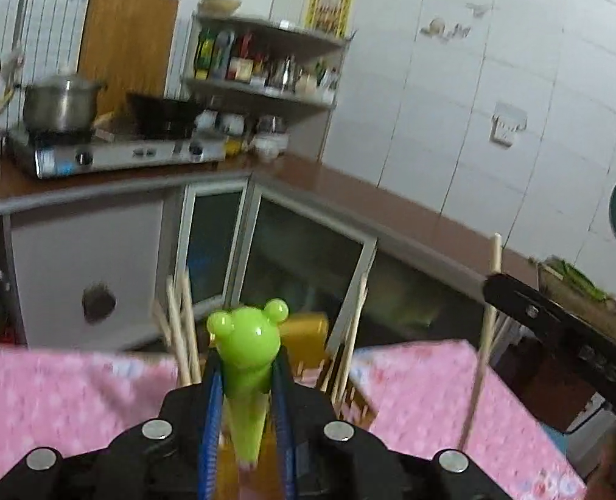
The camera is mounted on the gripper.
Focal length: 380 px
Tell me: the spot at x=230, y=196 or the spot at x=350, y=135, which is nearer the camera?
spot at x=230, y=196
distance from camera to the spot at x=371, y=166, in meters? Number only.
1.76
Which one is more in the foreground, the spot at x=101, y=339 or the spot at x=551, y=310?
spot at x=551, y=310
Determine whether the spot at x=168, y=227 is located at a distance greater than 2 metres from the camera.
No
